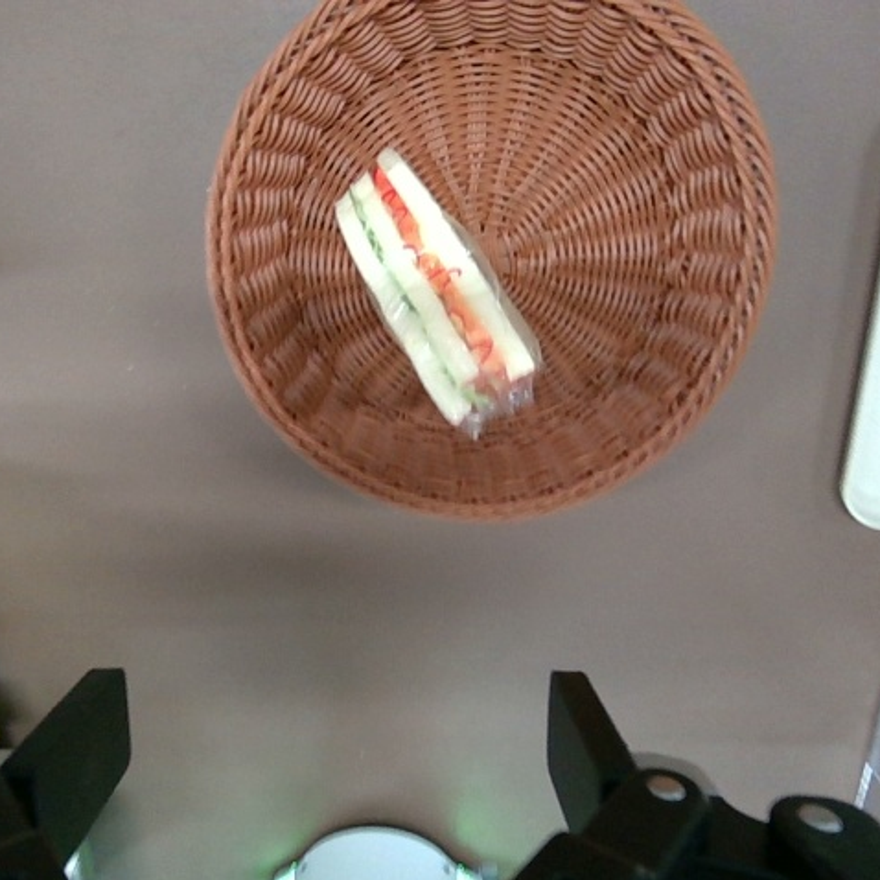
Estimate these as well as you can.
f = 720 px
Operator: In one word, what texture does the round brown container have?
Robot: Woven
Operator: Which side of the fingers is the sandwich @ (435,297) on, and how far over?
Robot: 3.1 cm right
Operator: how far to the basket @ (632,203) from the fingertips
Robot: about 32.7 cm
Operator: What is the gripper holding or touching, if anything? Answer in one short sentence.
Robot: The gripper is open and isn't holding anything.
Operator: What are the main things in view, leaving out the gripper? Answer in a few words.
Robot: A basket with a wrapped sandwich inside
